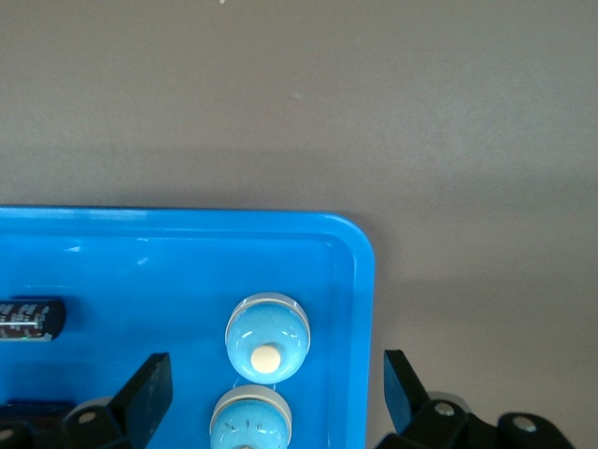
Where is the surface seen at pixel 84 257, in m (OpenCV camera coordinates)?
(-0.162, 0.024, 0.268)

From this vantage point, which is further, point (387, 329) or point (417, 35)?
point (387, 329)

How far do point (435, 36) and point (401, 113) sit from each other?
0.057 meters

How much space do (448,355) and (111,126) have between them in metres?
0.312

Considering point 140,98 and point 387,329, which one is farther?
point 387,329

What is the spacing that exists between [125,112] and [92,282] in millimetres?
129

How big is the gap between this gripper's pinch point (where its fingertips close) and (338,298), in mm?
113

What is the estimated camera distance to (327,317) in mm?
279

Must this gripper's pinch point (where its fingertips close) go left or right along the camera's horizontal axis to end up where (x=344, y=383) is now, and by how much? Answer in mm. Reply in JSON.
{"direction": "right", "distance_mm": 43}

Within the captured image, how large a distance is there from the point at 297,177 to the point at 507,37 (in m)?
0.178

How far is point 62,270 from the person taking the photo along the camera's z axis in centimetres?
26.9

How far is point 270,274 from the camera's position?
0.274 m

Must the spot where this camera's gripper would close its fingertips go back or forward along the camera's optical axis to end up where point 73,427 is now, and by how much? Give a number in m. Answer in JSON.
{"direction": "back", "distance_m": 0.065}

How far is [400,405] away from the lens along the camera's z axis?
0.403 feet

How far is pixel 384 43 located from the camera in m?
0.252

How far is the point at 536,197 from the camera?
271 millimetres

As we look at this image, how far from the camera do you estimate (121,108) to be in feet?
0.841

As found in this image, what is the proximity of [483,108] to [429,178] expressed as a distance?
0.204 ft

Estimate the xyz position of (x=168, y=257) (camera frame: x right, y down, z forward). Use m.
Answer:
(-0.099, 0.024, 0.270)

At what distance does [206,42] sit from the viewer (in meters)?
0.251

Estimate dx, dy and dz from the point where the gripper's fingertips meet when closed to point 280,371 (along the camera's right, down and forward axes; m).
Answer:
(-0.003, 0.040, 0.083)

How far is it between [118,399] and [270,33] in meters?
0.236

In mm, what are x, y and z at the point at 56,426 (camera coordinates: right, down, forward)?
(-184, 150, 269)

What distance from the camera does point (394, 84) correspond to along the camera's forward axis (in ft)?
0.843

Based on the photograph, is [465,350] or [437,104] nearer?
[437,104]
